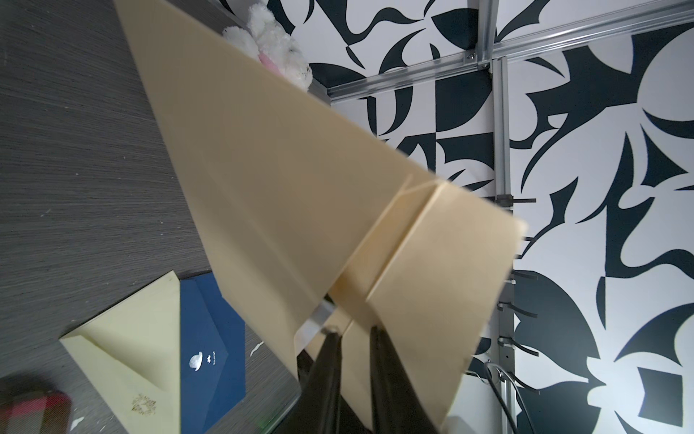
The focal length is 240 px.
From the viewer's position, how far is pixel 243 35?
0.999ft

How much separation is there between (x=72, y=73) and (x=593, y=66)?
86.0 centimetres

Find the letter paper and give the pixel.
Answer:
[360,286]

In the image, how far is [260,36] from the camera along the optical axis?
0.374 meters

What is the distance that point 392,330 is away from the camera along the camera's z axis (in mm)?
90

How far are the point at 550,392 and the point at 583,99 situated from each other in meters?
0.614

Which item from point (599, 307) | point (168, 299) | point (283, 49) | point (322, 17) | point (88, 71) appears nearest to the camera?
point (88, 71)

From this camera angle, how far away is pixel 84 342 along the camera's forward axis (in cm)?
24.4

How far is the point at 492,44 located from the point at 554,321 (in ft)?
1.924

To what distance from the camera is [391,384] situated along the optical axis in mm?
67

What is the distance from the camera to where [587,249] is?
0.520m

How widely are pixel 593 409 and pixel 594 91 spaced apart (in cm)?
63.6

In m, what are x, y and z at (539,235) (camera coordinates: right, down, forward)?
(0.426, 0.057, 0.556)

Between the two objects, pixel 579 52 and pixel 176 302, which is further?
pixel 579 52

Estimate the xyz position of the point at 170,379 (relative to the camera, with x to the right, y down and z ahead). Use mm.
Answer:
(-242, 211, 320)

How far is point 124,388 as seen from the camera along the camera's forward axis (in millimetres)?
267

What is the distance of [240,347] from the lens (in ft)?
1.377

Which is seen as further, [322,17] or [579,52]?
[579,52]
